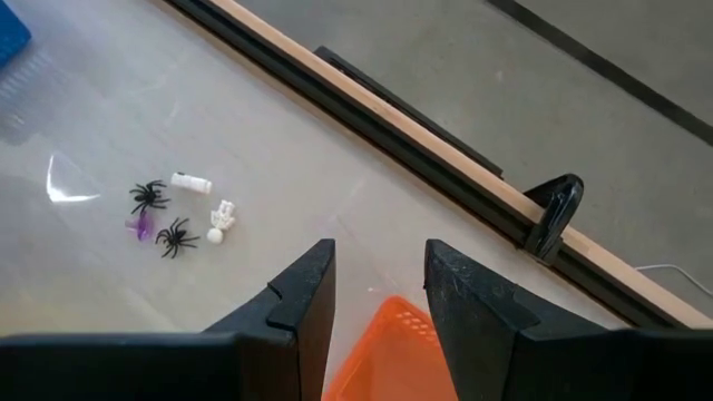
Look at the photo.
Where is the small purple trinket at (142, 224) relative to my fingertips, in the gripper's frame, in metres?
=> 0.19 meters to the left, 0.07 meters down, 0.17 meters forward
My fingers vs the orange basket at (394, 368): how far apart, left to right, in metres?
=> 0.02 meters to the right
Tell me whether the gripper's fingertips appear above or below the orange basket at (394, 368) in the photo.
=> above
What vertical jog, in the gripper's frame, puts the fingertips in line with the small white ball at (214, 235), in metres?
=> 0.08 meters down
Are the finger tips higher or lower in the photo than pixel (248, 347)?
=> higher
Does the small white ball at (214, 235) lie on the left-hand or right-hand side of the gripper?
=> left
